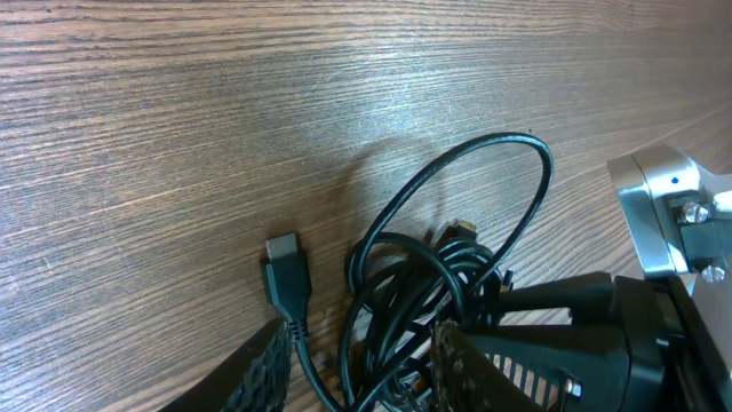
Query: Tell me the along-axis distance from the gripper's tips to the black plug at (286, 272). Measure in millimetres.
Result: 68
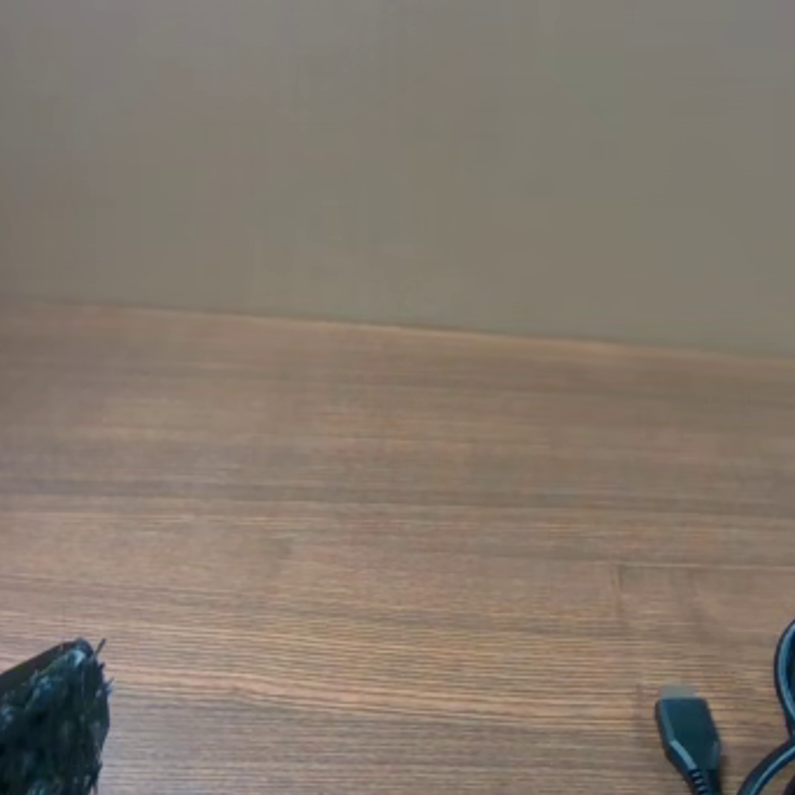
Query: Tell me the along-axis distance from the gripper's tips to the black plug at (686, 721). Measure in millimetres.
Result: 137
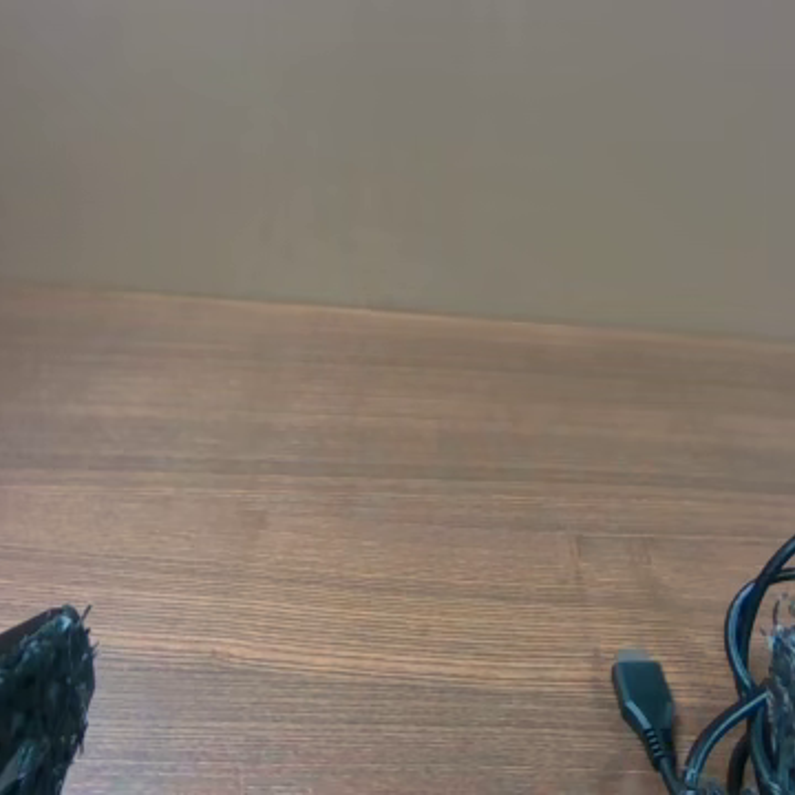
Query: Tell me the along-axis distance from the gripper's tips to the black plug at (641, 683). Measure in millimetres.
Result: 138
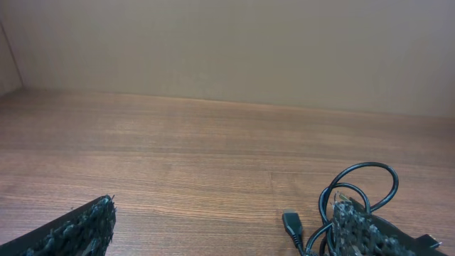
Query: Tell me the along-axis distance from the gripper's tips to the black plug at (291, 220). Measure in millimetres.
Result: 137
